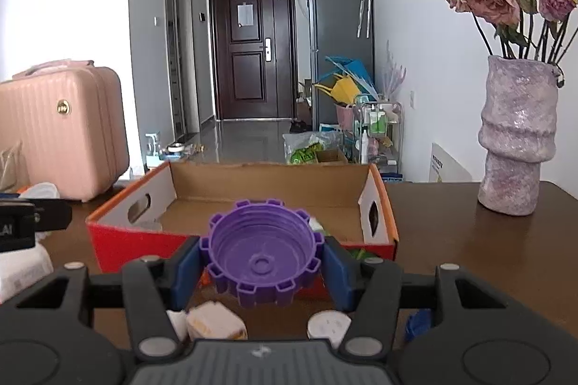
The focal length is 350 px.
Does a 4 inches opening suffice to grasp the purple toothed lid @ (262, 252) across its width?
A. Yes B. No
A. Yes
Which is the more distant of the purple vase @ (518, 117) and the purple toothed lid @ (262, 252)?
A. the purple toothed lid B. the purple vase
B. the purple vase
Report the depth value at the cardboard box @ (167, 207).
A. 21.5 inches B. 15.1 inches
A. 21.5 inches
